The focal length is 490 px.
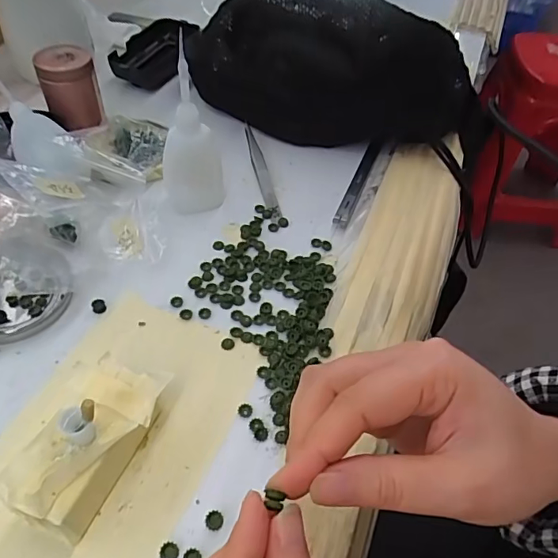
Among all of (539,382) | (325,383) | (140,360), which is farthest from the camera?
(140,360)

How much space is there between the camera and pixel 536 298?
149.1 cm

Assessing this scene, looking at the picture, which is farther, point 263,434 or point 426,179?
point 426,179

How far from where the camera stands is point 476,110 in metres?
0.47

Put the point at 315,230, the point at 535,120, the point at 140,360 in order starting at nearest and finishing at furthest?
the point at 140,360 < the point at 315,230 < the point at 535,120

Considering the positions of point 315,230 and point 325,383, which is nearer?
point 325,383

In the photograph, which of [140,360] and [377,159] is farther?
[377,159]

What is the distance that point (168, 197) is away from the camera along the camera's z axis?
0.38 m

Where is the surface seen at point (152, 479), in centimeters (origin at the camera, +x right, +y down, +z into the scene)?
(-6.6, 10.5, 25.5)

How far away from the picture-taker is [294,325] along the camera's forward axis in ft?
1.03

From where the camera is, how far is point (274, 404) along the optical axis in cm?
28.3

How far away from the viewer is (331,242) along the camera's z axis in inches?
14.83

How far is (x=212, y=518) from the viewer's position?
0.790 ft

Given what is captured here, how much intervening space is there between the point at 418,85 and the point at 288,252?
17.7cm

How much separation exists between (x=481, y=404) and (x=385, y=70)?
0.30 meters

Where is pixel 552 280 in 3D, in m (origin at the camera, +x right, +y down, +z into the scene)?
(0.830, 0.007, 1.493)

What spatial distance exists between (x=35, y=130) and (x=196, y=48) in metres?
0.16

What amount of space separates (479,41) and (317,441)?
0.61m

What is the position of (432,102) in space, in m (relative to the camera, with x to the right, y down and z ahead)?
(0.129, -0.148, 0.423)

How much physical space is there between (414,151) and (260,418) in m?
0.29

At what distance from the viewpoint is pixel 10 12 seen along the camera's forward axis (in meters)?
0.45

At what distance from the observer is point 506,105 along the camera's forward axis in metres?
1.26

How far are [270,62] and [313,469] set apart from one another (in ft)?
1.16
